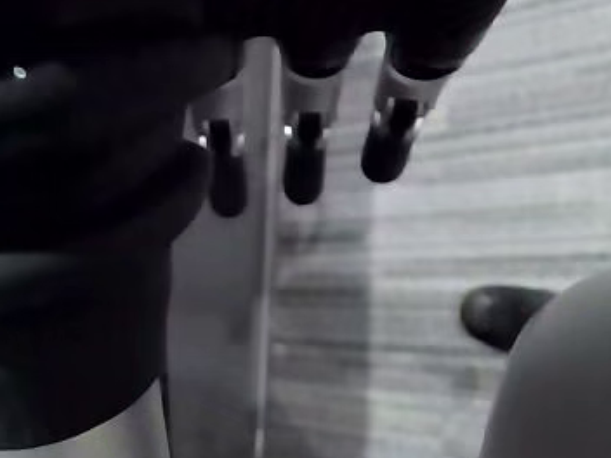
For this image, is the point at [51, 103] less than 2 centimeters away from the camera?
No.
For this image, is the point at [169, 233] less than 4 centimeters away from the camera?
No.
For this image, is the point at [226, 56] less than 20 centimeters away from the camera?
Yes.
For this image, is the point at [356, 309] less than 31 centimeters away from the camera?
No.
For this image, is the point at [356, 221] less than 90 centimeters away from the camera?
Yes.
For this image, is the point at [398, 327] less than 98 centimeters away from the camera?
Yes.
